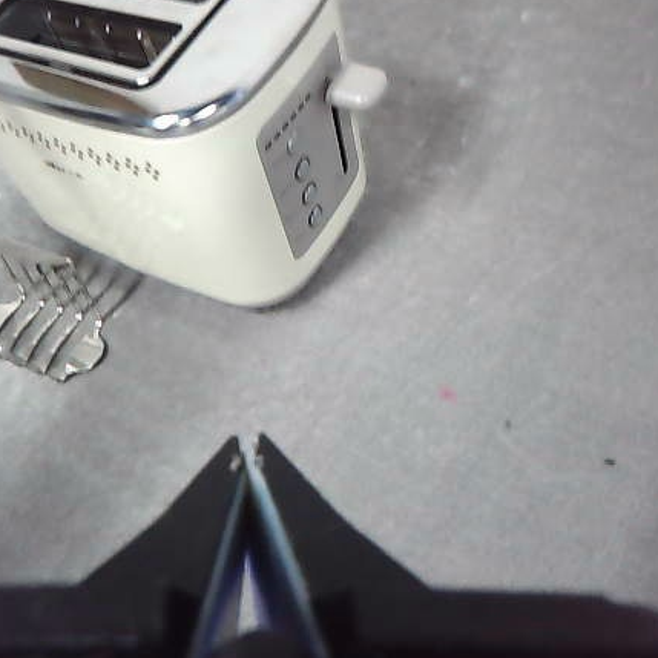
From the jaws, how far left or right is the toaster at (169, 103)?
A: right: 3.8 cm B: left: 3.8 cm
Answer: B
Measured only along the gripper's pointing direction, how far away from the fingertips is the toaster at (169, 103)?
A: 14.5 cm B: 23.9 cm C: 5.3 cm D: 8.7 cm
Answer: B
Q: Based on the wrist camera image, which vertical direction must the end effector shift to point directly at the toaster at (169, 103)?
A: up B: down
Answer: A
